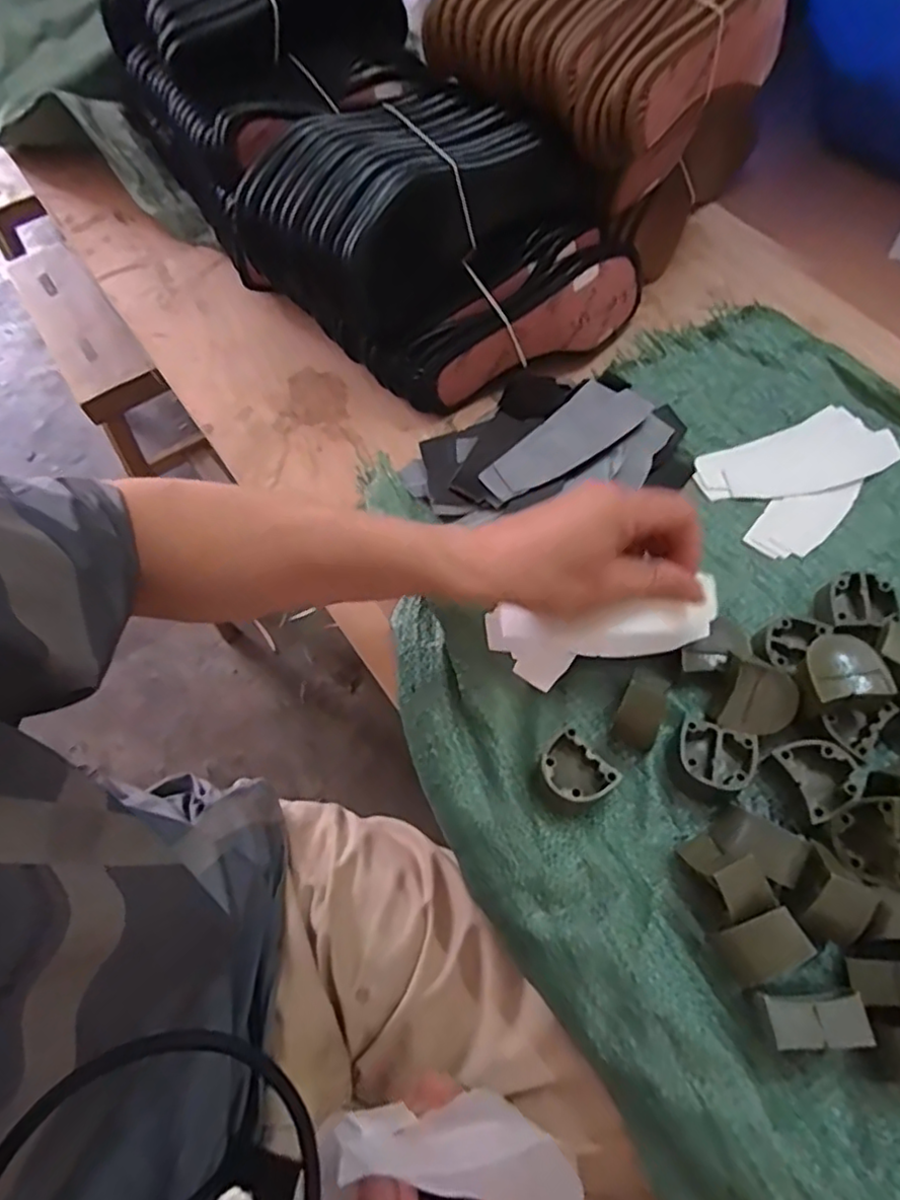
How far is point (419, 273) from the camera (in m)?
0.456
